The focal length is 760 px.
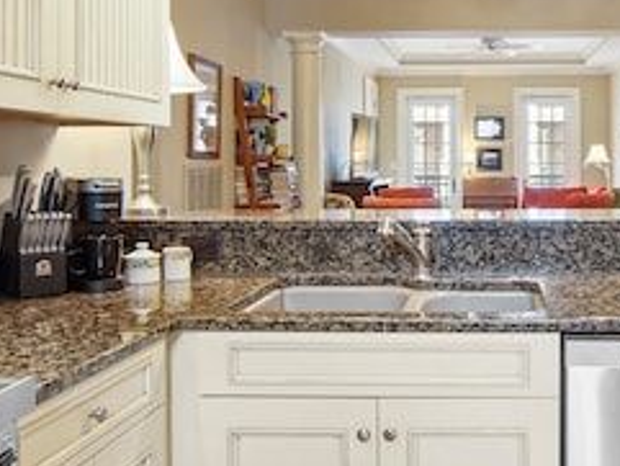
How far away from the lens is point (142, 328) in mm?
1821

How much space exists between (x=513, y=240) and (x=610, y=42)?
7175mm

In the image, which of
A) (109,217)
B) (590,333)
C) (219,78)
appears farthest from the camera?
(219,78)

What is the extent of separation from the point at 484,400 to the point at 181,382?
70cm

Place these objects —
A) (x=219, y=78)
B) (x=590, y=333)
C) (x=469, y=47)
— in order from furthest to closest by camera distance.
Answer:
(x=469, y=47) > (x=219, y=78) > (x=590, y=333)

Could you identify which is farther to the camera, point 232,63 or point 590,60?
point 590,60

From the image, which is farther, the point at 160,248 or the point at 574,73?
the point at 574,73

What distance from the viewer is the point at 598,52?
9308 millimetres

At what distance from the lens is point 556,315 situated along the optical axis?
1.68 metres

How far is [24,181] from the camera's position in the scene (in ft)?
7.42

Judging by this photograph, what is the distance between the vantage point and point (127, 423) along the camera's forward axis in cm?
173

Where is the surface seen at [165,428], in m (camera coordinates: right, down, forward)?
(-0.30, 0.44, 1.90)

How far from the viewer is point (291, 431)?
6.02 ft

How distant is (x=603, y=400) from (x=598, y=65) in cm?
977

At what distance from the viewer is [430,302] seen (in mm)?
2184

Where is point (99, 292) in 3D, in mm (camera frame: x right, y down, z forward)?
(-556, 154, 2341)

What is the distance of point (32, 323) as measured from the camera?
194 centimetres

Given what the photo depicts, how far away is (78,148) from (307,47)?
13.6ft

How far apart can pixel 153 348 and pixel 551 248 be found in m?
1.13

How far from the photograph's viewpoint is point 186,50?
4.62 meters

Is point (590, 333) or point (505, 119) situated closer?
point (590, 333)

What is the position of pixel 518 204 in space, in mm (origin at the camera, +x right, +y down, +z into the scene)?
(2234, -289, 7871)

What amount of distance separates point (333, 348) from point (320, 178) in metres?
5.12
